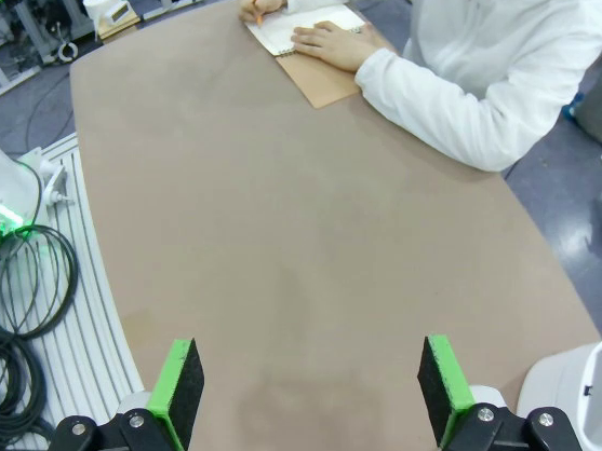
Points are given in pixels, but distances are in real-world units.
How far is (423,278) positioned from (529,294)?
0.540 ft

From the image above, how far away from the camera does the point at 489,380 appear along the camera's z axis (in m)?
0.437

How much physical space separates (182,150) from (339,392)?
1.350 feet

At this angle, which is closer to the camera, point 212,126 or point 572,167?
point 212,126

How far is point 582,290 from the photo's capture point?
1413mm

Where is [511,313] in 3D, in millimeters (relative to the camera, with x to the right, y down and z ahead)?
(287, 119, 474)

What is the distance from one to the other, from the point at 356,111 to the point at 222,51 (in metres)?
0.282

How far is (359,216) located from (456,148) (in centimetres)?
18.2

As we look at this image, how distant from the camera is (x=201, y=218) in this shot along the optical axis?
1.735 feet

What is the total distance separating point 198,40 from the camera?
0.689 meters

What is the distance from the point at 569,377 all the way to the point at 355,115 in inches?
18.91

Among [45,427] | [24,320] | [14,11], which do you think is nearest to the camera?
[45,427]

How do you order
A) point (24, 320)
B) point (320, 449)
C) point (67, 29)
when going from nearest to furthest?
point (320, 449)
point (24, 320)
point (67, 29)

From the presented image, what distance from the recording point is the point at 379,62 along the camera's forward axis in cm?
57.3

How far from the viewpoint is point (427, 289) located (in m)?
0.488

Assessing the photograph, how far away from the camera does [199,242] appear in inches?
20.24

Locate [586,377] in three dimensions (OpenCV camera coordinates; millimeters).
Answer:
(293, 155, 306)

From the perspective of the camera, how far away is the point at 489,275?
496mm

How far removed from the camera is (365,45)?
61.6 centimetres

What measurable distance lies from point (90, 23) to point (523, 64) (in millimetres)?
2338

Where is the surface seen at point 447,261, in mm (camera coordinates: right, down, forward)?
(199, 48, 504)

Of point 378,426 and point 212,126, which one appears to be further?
point 212,126

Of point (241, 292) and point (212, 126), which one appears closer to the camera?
point (241, 292)
